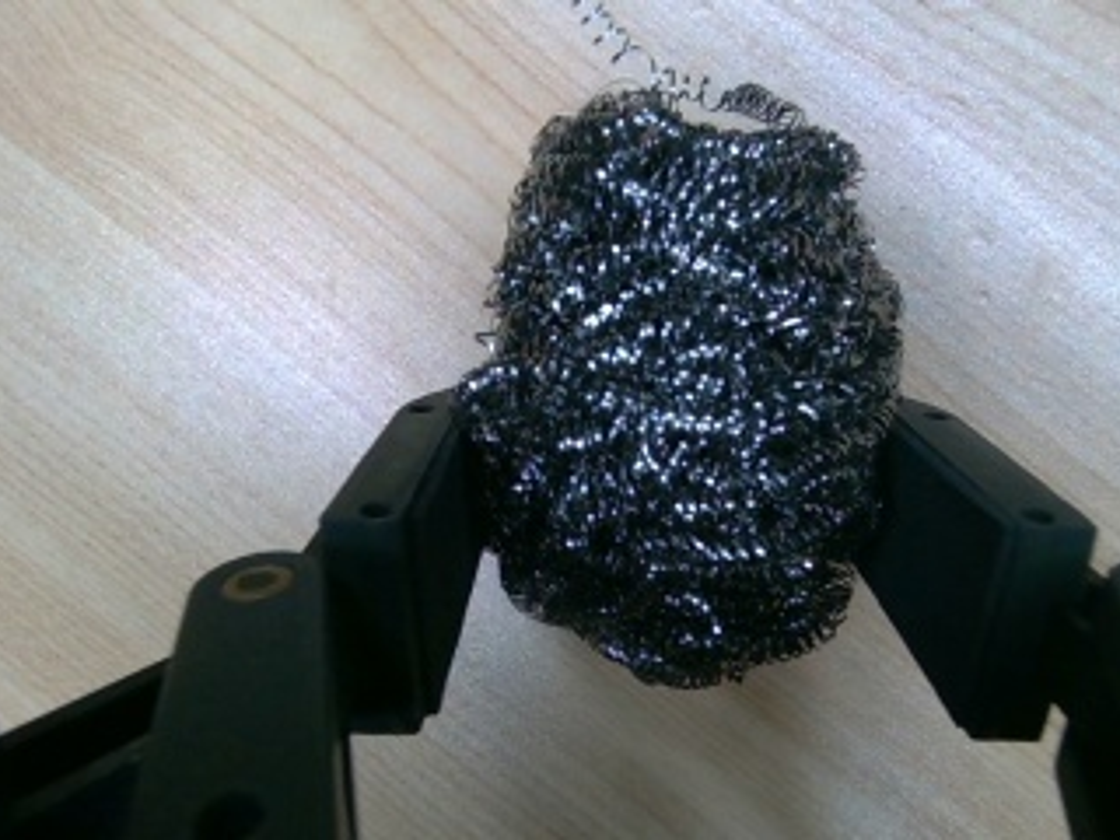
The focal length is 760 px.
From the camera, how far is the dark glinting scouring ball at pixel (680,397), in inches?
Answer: 2.9 in
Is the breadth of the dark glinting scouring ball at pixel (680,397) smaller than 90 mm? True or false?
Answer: true
